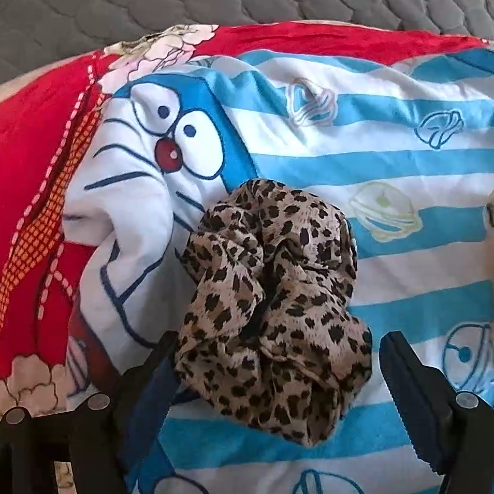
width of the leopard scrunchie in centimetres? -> 6.3 cm
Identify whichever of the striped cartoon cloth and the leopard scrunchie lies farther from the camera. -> the striped cartoon cloth
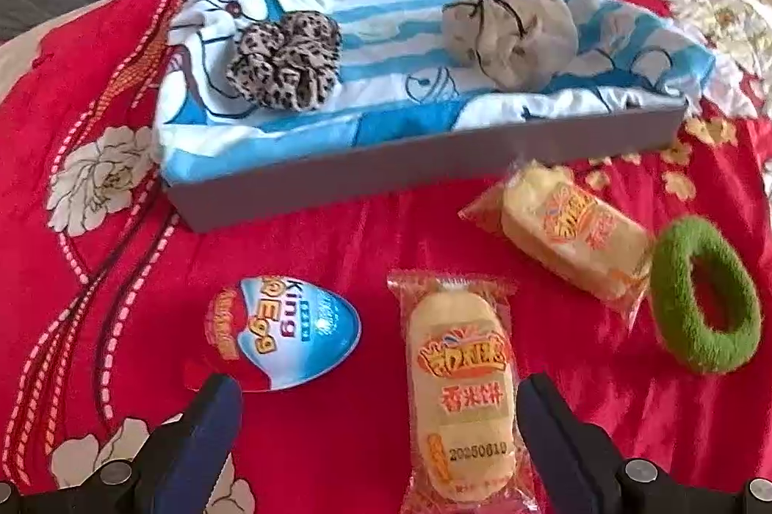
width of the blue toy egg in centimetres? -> 4.9 cm
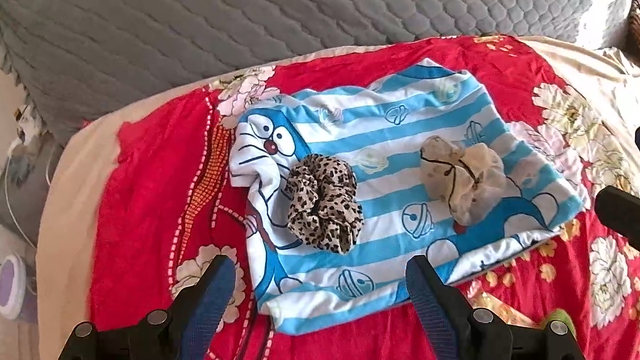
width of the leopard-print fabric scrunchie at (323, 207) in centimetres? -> 6.6 cm
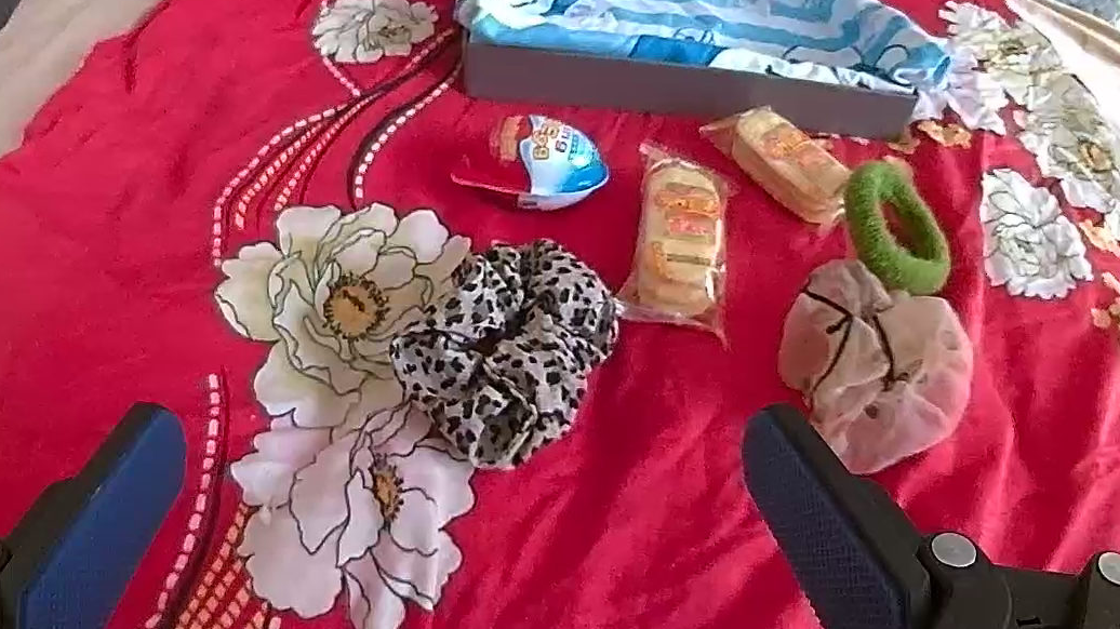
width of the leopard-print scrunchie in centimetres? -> 6.8 cm
